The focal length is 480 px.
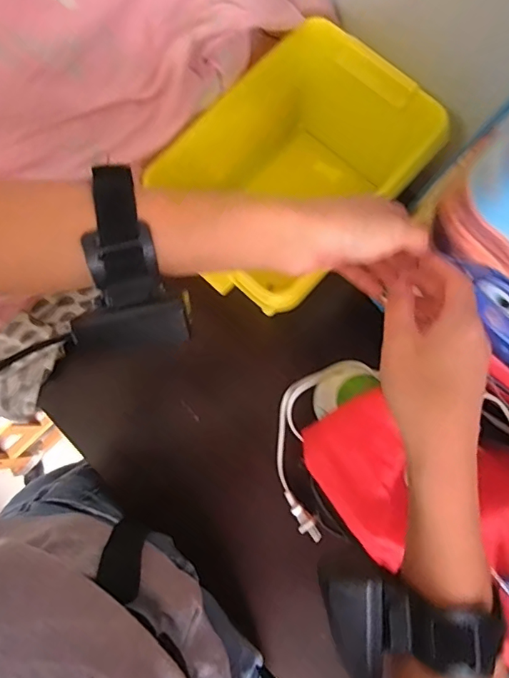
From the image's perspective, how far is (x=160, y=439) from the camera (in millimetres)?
674

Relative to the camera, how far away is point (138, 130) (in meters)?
0.429

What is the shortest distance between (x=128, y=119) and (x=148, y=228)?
23.1 centimetres

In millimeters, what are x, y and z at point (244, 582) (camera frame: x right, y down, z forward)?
(-13, 301, 615)

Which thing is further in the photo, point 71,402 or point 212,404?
point 212,404

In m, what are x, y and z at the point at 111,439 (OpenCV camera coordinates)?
(-0.194, 0.135, 0.652)

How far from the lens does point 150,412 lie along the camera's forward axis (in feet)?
2.201

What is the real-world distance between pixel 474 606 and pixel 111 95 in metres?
0.452

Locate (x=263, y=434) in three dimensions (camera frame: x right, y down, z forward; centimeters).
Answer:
(1.1, 13.3, 68.0)

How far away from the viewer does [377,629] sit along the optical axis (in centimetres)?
27.5

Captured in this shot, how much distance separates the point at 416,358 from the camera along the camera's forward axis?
0.906 ft

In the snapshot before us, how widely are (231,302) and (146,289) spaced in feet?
1.286

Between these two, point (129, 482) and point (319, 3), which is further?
point (129, 482)

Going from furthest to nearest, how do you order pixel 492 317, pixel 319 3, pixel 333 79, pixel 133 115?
1. pixel 333 79
2. pixel 319 3
3. pixel 133 115
4. pixel 492 317

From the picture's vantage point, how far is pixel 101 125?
0.415 meters

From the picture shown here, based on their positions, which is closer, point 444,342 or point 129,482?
point 444,342

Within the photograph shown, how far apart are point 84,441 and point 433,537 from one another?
49.3 cm

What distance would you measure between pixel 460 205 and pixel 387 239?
6.3 cm

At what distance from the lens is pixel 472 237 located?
0.312m

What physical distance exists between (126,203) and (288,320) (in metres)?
0.447

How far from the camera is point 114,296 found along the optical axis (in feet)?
0.915

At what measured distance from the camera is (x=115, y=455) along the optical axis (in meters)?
0.654

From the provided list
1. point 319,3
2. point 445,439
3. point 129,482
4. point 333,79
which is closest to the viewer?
point 445,439
